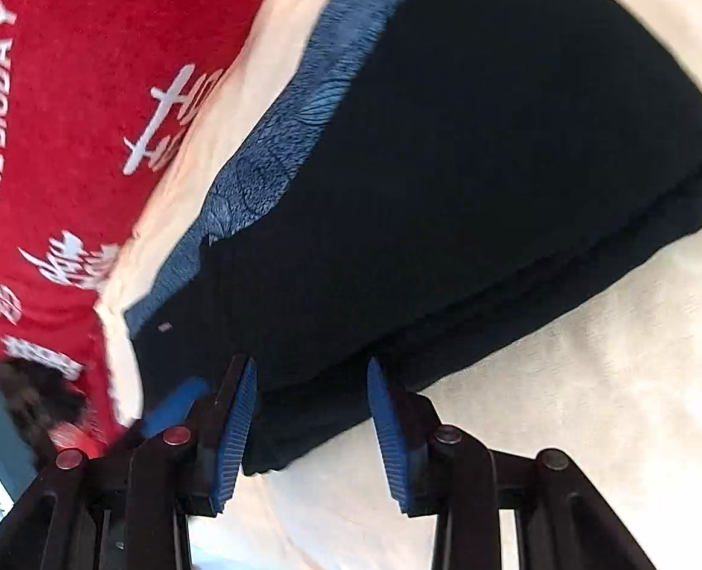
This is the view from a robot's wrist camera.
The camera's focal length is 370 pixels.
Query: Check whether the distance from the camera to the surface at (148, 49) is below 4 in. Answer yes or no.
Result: No
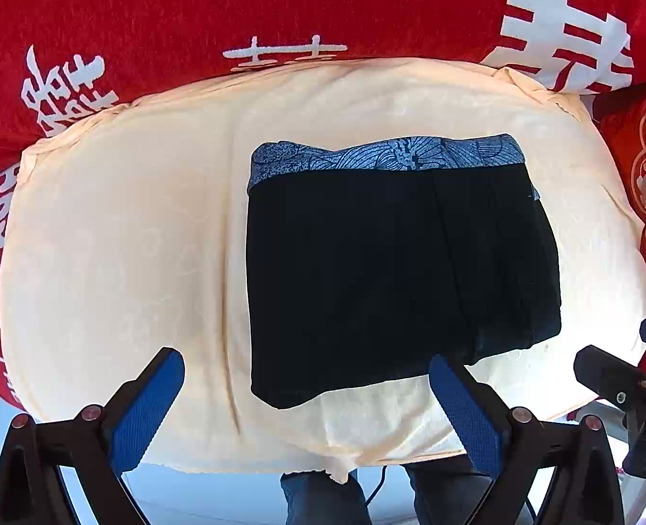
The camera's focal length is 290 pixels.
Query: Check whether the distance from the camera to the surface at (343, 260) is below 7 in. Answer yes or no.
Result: No
